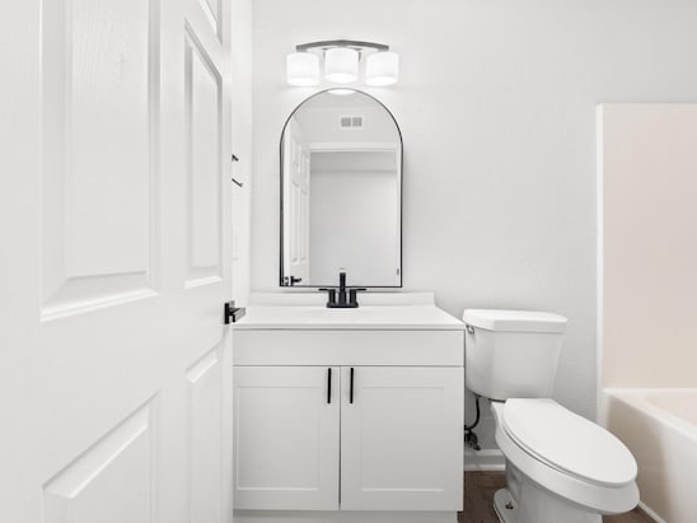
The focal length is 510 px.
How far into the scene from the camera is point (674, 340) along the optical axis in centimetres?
239

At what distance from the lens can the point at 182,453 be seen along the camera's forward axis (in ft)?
2.80

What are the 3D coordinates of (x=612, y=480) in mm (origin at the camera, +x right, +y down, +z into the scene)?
(748, 620, 1425)

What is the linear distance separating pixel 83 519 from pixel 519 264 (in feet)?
7.29

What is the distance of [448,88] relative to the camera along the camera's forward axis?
7.97 ft

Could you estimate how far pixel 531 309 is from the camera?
7.99 ft

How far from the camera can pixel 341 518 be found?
190cm

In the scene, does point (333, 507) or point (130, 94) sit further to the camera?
point (333, 507)

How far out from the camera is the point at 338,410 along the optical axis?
1849 millimetres

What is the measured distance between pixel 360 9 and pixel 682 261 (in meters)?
1.94

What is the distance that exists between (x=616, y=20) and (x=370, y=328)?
6.38 ft

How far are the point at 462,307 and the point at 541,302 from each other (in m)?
0.38

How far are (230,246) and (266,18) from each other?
5.33 ft

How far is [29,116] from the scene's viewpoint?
422 mm

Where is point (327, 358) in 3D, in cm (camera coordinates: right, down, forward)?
(-8, 36, 186)

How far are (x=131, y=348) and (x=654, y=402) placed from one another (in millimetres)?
2371

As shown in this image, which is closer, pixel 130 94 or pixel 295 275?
pixel 130 94

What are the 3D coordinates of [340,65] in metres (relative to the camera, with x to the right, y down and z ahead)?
(-0.04, -0.91, 2.34)

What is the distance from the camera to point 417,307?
235 centimetres

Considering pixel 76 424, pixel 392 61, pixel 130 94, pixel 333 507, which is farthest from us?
pixel 392 61

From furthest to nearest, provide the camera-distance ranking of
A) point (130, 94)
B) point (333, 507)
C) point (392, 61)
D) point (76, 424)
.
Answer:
1. point (392, 61)
2. point (333, 507)
3. point (130, 94)
4. point (76, 424)

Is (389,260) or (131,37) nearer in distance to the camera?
(131,37)

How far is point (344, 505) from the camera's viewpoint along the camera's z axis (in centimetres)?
185
